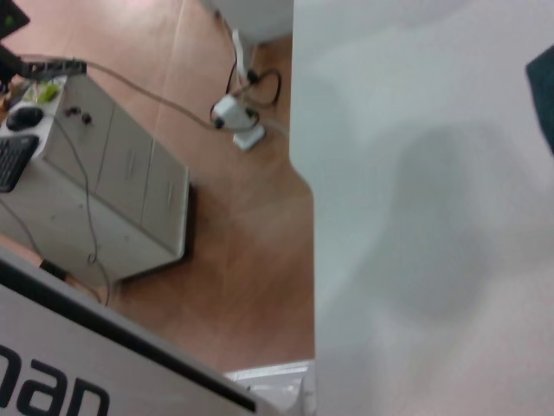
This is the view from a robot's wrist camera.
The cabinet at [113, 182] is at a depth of 1374 millimeters.
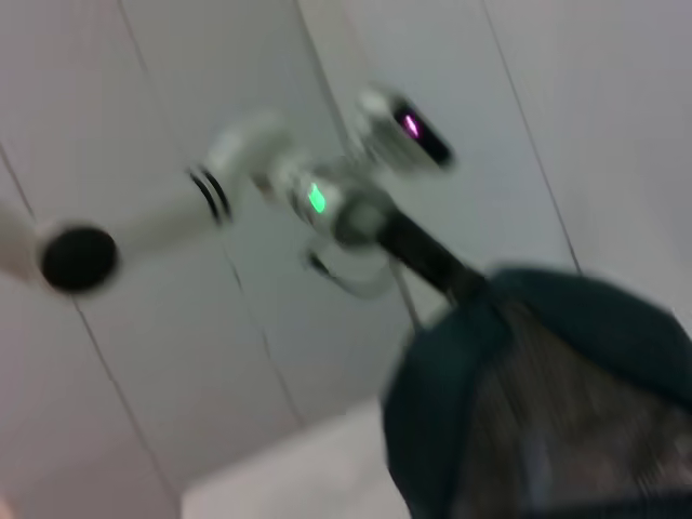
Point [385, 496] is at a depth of 702 millimeters.
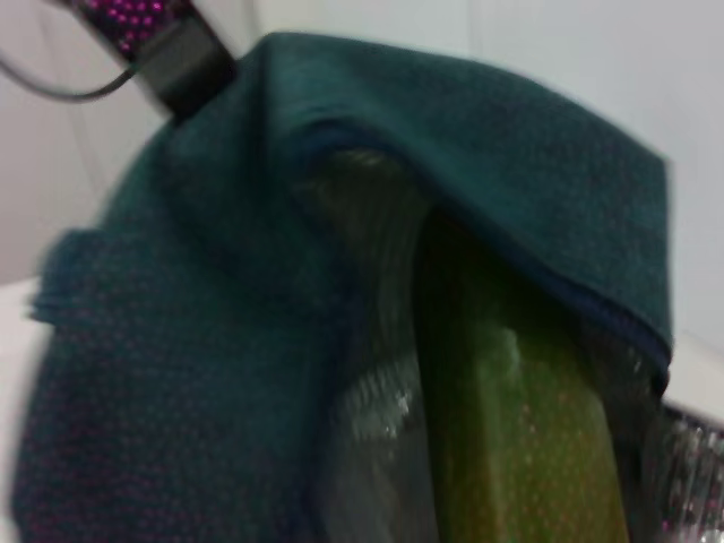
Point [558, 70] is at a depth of 556 millimeters.
